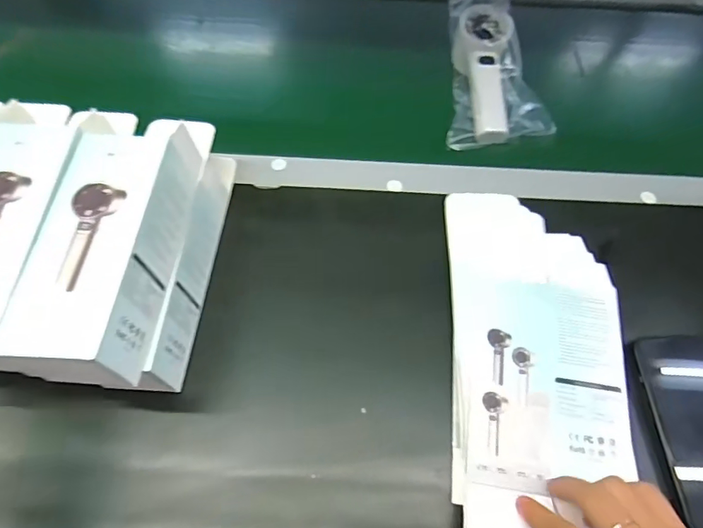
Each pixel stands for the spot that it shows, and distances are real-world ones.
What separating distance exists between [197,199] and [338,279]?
137 mm

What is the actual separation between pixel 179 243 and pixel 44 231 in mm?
85

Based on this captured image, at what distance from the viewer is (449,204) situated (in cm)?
44.1

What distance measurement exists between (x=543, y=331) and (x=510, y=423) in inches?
3.18

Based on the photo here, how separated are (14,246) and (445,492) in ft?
1.077

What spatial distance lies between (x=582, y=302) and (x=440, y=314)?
0.380ft

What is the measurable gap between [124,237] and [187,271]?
0.081 m

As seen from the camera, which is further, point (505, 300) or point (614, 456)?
point (505, 300)

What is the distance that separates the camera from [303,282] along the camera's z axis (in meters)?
0.422

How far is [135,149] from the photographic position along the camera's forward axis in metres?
0.336

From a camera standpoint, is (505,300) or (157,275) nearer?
(157,275)

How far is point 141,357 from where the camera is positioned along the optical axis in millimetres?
313

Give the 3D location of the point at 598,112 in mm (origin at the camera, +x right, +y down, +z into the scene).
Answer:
(693, -425, 1293)

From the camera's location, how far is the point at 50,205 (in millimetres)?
312

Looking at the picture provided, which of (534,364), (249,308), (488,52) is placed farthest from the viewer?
(488,52)

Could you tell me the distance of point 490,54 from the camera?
513 mm

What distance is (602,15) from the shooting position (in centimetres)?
116.6

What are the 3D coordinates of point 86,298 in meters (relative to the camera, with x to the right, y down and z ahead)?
(-0.153, 0.020, 0.279)

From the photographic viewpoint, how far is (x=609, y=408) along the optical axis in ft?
1.116

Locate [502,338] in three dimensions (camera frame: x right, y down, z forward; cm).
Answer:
(11.9, 5.8, 36.7)

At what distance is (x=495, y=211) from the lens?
0.435 m

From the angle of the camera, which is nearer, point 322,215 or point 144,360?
point 144,360

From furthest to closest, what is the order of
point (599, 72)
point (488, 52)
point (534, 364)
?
point (599, 72) → point (488, 52) → point (534, 364)
